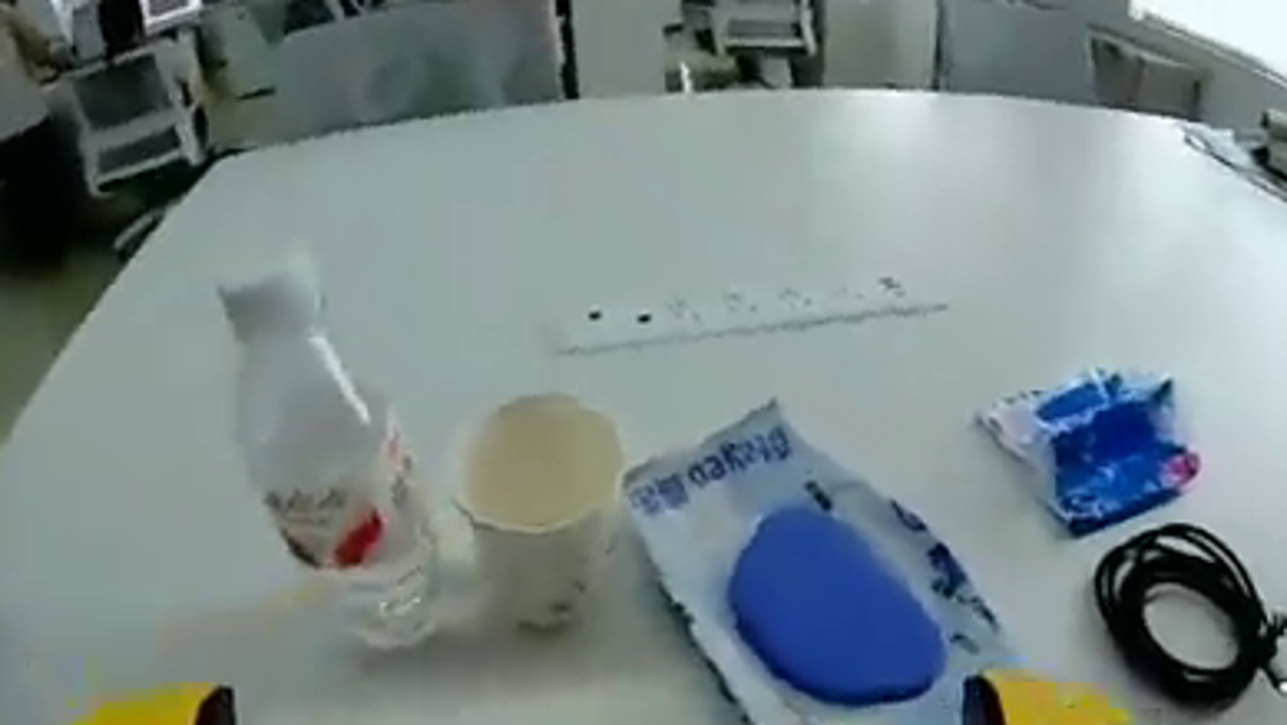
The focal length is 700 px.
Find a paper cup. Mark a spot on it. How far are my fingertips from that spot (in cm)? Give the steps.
Where the fingertips would meet: at (586, 653), depth ≈ 12.4 cm
Paper cup: at (537, 498), depth ≈ 25.6 cm
Ahead = object depth - fingertip depth = 25.6 - 12.4 = 13.2 cm
Right of the fingertips ≈ -2.1 cm
Down from the fingertips ≈ -0.8 cm
Straight-line distance = √(ahead² + right² + down²) = √(13.2² + (-2.1)² + (-0.8)²) = 13.4 cm
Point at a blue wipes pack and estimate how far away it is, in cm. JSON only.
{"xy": [838, 624], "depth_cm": 27.0}
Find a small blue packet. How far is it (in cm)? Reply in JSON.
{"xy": [1096, 438], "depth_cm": 32.8}
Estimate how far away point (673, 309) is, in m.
0.484
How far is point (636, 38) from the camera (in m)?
2.856
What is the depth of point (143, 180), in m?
2.254
